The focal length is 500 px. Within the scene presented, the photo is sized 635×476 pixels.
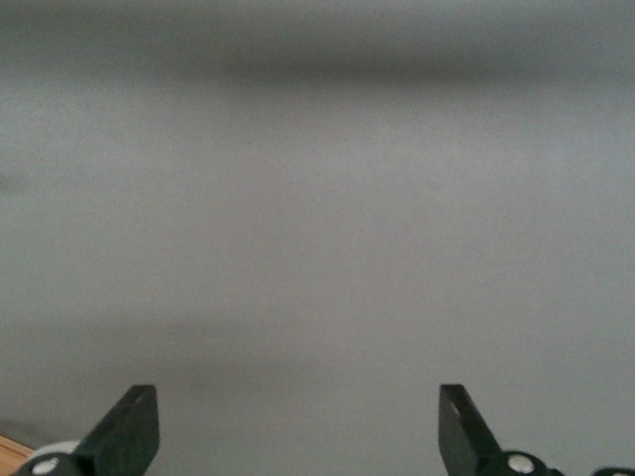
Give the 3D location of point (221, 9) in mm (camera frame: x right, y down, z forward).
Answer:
(-110, -262, 559)

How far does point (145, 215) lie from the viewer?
0.590 meters

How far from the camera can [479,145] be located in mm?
585

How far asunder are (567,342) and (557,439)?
13.4cm

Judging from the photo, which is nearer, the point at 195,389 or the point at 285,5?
the point at 285,5

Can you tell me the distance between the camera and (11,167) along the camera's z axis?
1.896ft

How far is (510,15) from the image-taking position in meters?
0.565

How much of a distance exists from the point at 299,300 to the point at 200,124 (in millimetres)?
243

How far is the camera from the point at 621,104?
0.587 m

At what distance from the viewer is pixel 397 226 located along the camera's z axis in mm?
599

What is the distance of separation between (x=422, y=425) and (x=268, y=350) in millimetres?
227

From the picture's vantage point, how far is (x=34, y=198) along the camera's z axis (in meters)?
0.584

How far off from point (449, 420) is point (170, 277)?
1.698 feet

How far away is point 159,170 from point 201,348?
225 mm

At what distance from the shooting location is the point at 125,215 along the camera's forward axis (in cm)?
58.9

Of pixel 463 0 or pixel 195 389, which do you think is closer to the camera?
pixel 463 0

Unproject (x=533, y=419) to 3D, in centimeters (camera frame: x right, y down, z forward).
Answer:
(28.3, 23.7, 64.9)

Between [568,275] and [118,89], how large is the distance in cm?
58.7

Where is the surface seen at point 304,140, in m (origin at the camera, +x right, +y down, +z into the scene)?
(-0.015, -0.116, 0.582)

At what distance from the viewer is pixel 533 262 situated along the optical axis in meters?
0.611
